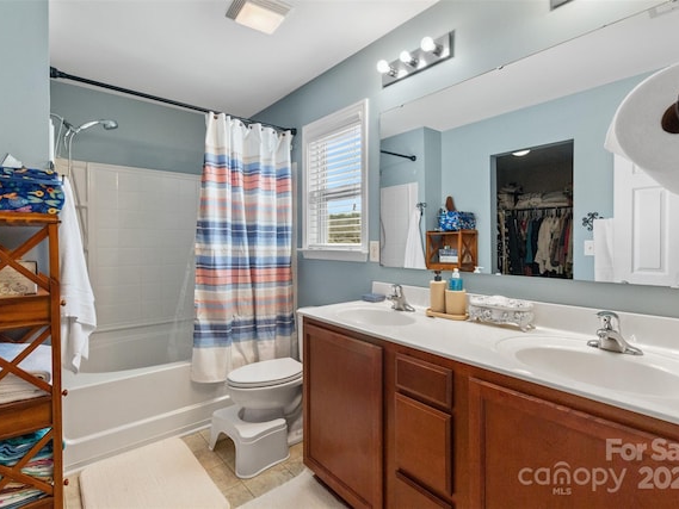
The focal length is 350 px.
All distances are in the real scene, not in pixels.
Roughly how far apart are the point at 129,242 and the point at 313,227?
1.54 m

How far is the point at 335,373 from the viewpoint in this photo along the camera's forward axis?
5.09 ft

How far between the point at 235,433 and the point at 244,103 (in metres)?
2.53

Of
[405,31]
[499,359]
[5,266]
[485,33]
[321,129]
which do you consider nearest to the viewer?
[499,359]

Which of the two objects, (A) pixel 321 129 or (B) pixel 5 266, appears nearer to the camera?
(B) pixel 5 266

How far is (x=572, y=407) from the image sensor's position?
2.74 ft

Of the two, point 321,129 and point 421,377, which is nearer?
point 421,377

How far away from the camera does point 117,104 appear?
2822mm

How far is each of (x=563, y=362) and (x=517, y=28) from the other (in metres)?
1.36

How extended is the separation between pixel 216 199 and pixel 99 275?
4.07ft

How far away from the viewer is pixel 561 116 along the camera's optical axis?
1.32m

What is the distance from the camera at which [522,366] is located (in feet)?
3.15

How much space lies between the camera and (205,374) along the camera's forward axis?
2.27m

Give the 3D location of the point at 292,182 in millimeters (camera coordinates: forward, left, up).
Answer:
(2714, 359, 559)

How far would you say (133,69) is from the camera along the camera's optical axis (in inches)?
96.2

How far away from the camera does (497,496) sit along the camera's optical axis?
0.97m

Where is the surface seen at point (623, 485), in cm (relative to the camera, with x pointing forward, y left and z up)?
(76, -63, -52)

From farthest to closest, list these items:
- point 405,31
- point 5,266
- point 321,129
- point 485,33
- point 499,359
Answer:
point 321,129 → point 405,31 → point 485,33 → point 5,266 → point 499,359

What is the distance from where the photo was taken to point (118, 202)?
9.24 ft

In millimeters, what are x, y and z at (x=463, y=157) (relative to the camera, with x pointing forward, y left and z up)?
(1636, -593, 460)

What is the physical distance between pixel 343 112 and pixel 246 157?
75 cm

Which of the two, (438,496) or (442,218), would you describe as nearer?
(438,496)

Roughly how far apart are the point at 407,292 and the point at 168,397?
1.65 metres
